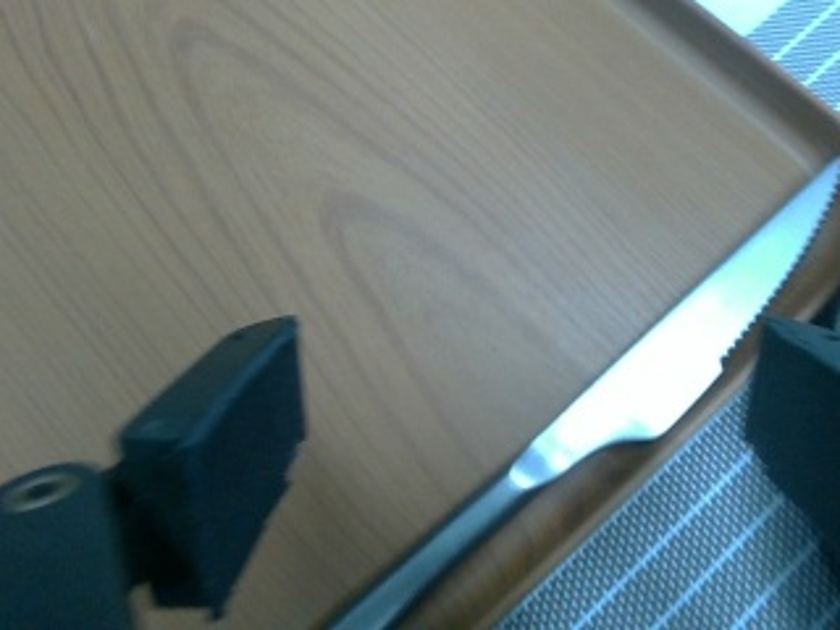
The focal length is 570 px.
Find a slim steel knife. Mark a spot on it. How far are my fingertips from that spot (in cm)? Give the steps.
Where the fingertips would meet: pixel (516, 347), depth ≈ 11.2 cm
Slim steel knife: pixel (641, 397), depth ≈ 15.3 cm
Forward = object depth - fingertip depth = 15.3 - 11.2 = 4.1 cm
Right of the fingertips ≈ 3.7 cm
Down from the fingertips ≈ 1.6 cm
Distance = √(forward² + right² + down²) = √(4.1² + 3.7² + 1.6²) = 5.7 cm
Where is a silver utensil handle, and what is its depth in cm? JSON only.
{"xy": [405, 584], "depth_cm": 14.3}
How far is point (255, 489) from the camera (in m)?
0.08
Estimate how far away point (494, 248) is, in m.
0.17
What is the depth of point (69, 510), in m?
0.06
